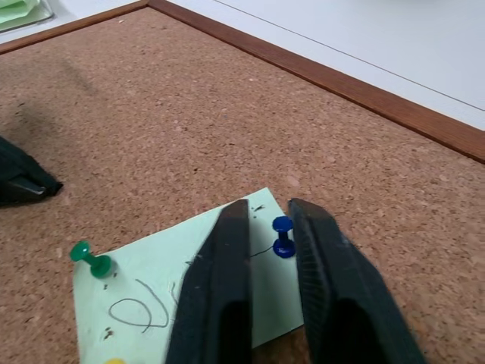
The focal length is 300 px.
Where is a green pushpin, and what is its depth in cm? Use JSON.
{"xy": [101, 265], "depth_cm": 9.8}
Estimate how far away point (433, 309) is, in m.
0.085
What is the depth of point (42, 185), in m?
0.124
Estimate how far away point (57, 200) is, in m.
0.125
